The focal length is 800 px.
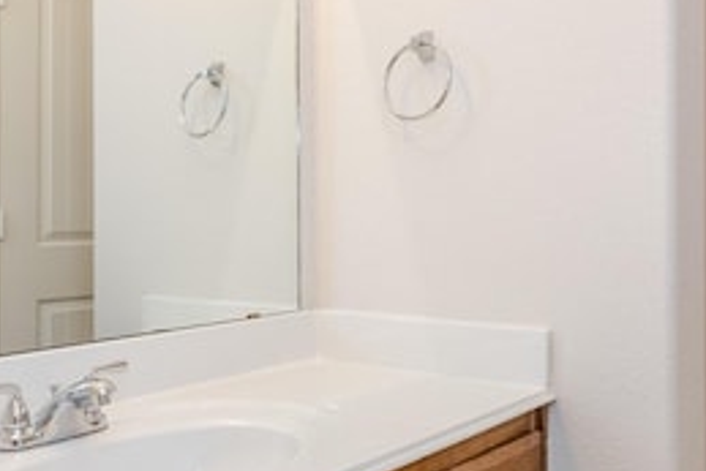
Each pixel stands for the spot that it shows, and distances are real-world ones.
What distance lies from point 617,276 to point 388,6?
0.67 m

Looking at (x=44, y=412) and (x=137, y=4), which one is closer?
(x=44, y=412)

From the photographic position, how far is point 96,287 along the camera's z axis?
4.41 ft

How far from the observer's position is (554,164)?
128cm

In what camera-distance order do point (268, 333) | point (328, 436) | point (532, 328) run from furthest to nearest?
point (268, 333) > point (532, 328) > point (328, 436)

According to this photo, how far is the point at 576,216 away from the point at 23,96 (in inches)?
33.8

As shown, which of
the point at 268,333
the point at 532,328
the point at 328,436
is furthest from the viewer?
the point at 268,333

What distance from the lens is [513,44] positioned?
52.2 inches

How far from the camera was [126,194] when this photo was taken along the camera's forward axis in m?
1.40

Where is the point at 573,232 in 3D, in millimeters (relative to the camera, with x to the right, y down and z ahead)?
(361, -5, 1257)

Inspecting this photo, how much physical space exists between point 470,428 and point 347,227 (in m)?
0.58

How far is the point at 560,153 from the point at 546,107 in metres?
0.08

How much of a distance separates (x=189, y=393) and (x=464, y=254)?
0.51 meters

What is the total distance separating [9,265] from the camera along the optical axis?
1.26m

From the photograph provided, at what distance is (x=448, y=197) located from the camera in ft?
4.66

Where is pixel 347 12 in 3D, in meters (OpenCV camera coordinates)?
(0.00, -0.44, 1.58)

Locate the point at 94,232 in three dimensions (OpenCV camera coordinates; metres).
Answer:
(-0.39, -0.01, 1.35)

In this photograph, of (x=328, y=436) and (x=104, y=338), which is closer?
(x=328, y=436)

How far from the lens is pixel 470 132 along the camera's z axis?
1.39 metres

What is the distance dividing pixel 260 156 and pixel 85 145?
34 cm

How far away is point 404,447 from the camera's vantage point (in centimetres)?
100

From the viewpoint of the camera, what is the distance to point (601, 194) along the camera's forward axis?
4.01ft
